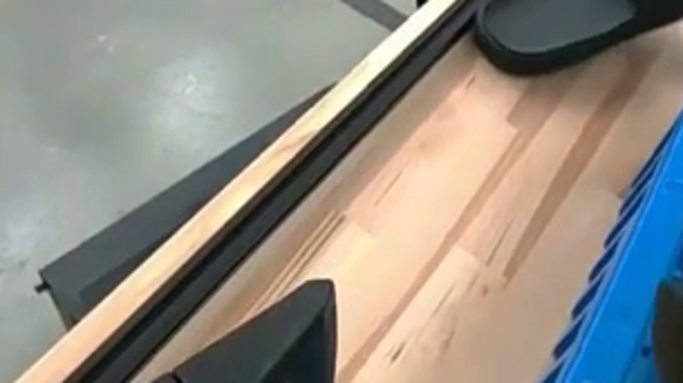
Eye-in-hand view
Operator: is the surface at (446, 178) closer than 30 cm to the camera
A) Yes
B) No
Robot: B
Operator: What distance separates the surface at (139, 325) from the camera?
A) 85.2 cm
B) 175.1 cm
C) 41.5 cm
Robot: C
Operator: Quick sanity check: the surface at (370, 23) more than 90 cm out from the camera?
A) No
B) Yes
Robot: B
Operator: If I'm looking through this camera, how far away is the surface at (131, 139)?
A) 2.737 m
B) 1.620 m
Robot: B
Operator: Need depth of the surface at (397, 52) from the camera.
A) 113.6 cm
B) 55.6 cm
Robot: B
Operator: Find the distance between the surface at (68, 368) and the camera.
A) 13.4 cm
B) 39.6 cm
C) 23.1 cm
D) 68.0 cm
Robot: B
